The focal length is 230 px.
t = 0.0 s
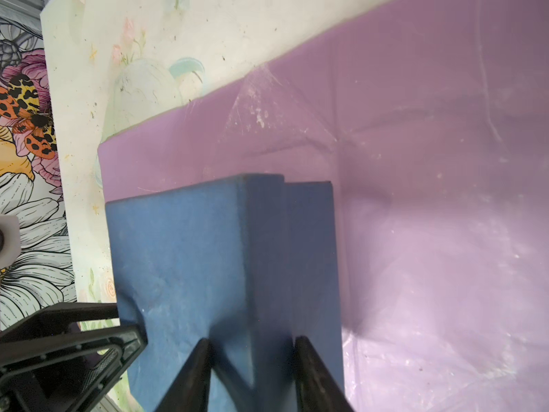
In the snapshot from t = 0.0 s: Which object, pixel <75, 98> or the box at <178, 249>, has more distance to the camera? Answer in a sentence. That's pixel <75, 98>.
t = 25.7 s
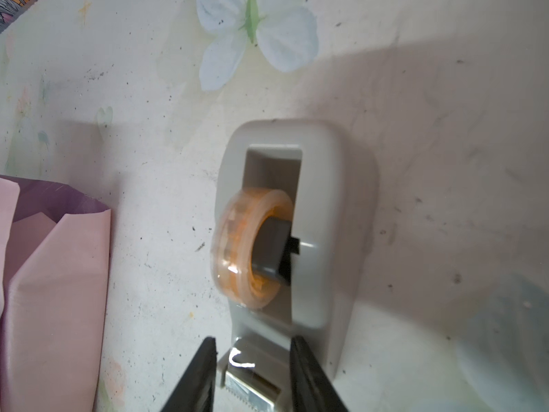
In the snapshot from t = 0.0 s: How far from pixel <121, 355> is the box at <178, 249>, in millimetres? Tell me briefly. ~86 mm
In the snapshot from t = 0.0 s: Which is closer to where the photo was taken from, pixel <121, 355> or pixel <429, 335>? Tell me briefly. Pixel <121, 355>, by the look of it.
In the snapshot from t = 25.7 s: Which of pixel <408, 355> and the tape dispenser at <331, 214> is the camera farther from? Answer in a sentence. Pixel <408, 355> is farther.
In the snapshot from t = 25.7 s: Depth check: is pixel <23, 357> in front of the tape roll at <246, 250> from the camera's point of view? No
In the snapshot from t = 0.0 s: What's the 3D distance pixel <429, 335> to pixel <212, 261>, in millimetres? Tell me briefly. Roughly 145 mm in a straight line.
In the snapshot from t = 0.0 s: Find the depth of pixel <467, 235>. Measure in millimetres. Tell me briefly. Approximately 135 mm.
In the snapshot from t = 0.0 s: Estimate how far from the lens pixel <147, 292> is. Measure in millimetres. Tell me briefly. About 119 mm.
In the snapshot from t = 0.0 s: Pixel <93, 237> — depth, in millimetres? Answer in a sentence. The camera is 382 mm from pixel <93, 237>.
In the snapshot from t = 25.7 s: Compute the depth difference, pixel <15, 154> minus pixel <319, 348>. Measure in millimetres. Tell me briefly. by 293 mm
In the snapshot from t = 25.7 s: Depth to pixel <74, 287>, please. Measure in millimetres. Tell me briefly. 195 mm.
